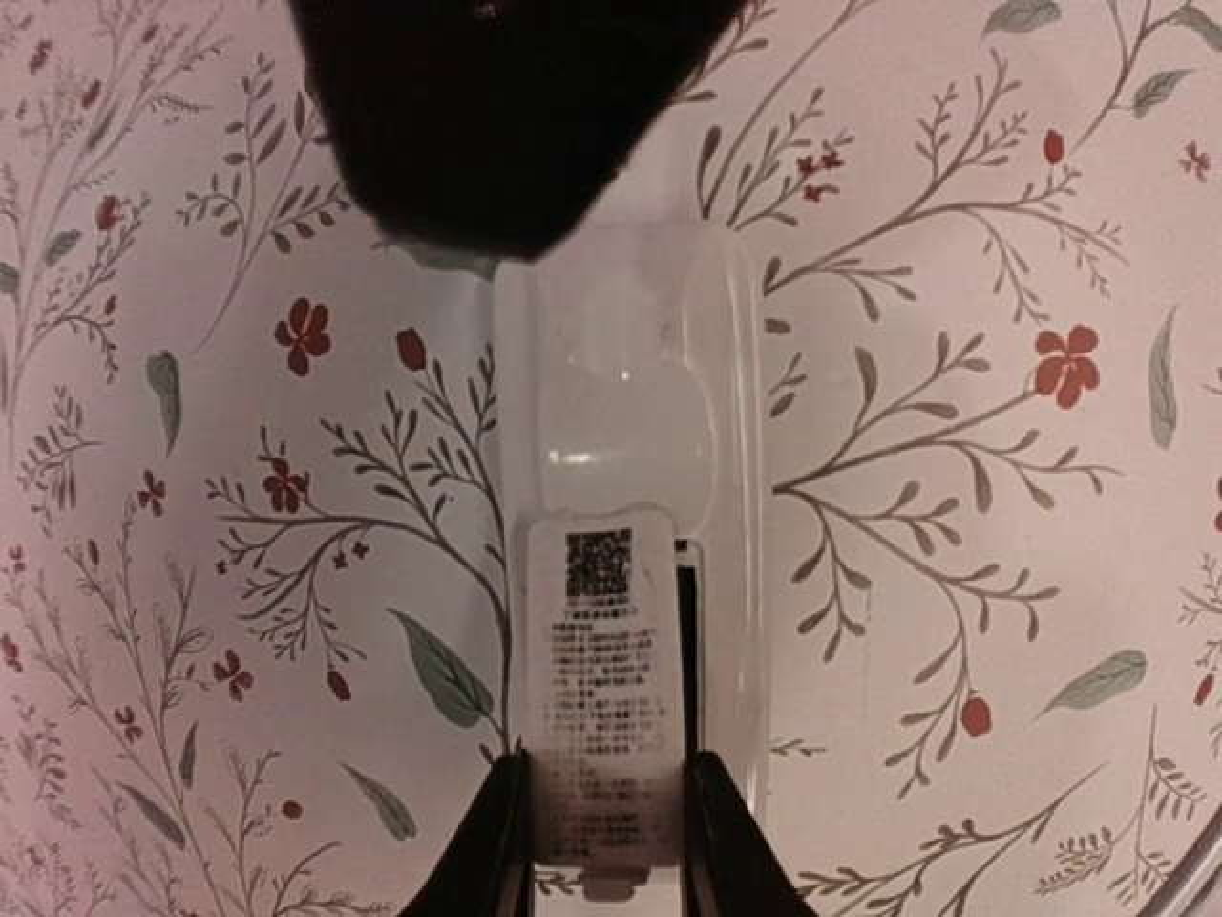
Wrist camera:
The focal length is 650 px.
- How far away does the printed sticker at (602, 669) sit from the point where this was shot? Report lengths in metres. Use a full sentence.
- From where the picture was taken, the printed sticker at (602, 669) is about 0.094m away.
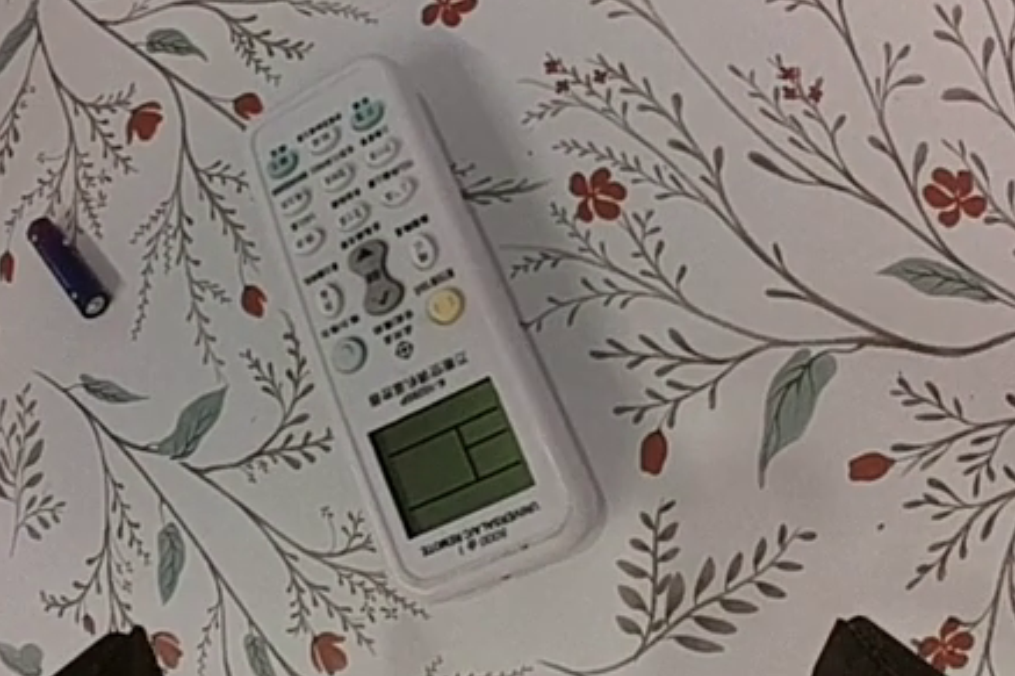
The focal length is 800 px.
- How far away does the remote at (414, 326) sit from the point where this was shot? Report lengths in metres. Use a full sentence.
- From where the picture was taken, the remote at (414, 326) is about 0.176m away.
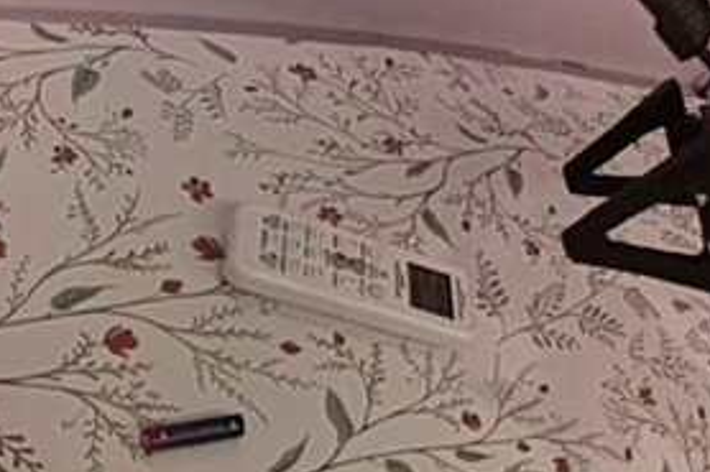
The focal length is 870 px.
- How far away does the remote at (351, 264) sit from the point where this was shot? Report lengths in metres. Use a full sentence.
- From where the picture was taken, the remote at (351, 264) is about 0.419m away.
